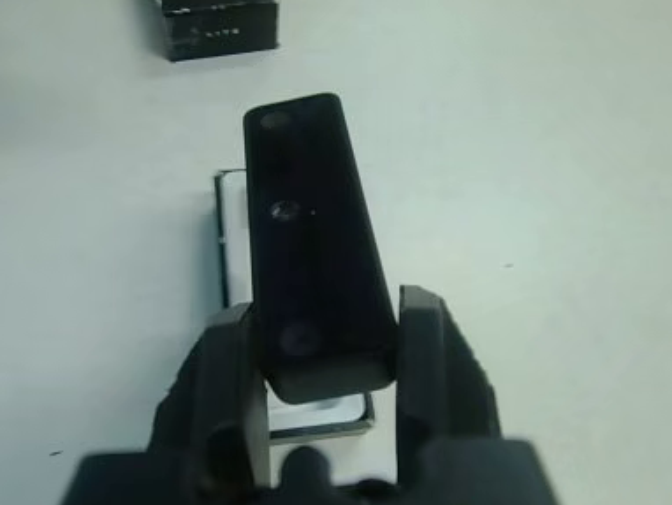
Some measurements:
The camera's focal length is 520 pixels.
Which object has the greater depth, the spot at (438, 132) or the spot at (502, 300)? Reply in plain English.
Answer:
Of the spot at (438, 132) and the spot at (502, 300), the one with the larger depth is the spot at (438, 132).
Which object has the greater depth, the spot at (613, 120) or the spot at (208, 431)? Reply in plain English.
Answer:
Of the spot at (613, 120) and the spot at (208, 431), the one with the larger depth is the spot at (613, 120).
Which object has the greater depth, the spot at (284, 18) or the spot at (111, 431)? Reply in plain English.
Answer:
Of the spot at (284, 18) and the spot at (111, 431), the one with the larger depth is the spot at (284, 18).
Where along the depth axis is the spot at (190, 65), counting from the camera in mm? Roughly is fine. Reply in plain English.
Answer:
As far as I can tell, the spot at (190, 65) is 265 millimeters from the camera.
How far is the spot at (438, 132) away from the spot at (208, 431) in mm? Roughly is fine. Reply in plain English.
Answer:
Going straight from the spot at (438, 132) to the spot at (208, 431) covers 220 millimeters.
